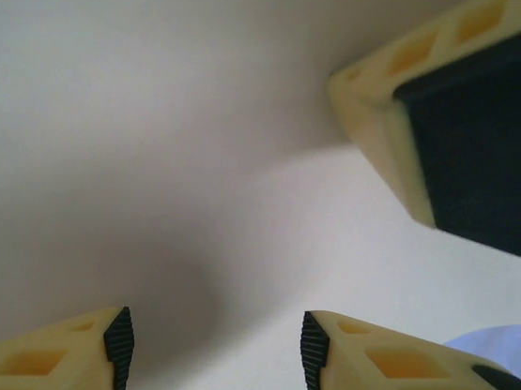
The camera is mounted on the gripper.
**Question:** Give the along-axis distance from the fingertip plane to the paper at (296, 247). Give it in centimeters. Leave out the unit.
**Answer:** 3.1

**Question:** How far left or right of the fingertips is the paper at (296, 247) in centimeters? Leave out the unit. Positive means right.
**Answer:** 2.6

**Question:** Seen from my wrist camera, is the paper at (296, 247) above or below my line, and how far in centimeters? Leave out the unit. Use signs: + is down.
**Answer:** -0.3

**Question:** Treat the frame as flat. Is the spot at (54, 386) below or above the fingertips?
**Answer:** below

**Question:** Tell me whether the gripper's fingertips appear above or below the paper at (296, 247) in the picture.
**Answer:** below

